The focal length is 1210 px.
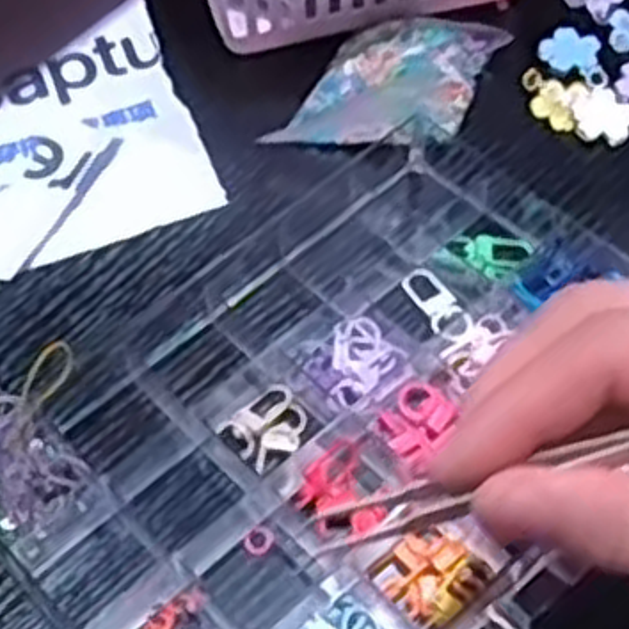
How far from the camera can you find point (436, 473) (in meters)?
0.288

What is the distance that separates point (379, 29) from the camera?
0.472 meters

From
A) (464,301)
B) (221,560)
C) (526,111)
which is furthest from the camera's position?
(526,111)

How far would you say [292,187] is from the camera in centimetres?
44.2

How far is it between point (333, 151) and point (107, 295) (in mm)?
101

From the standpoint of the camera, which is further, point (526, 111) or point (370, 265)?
point (526, 111)

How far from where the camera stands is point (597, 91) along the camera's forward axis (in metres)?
0.455

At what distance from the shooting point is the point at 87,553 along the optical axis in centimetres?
36.0

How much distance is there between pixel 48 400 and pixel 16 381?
0.016 meters

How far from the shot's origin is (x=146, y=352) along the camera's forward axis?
0.400 m

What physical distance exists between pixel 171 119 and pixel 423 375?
0.150m

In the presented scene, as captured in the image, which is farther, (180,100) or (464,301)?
(180,100)

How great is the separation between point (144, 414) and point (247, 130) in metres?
0.133

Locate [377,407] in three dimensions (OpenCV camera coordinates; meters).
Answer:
(0.020, 0.029, 0.376)

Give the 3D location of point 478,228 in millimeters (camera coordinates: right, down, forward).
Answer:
(58, -30, 424)

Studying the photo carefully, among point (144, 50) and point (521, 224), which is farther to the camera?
point (144, 50)

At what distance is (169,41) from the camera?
48.4cm

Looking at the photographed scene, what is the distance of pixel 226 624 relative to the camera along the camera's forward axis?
1.138 ft

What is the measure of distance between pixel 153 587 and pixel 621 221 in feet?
0.673

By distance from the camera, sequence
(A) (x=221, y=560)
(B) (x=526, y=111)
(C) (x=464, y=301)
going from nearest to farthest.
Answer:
1. (A) (x=221, y=560)
2. (C) (x=464, y=301)
3. (B) (x=526, y=111)

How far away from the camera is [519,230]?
422mm

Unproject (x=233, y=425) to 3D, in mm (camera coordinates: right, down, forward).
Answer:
(-26, 35, 381)

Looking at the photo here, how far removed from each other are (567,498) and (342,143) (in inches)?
8.40
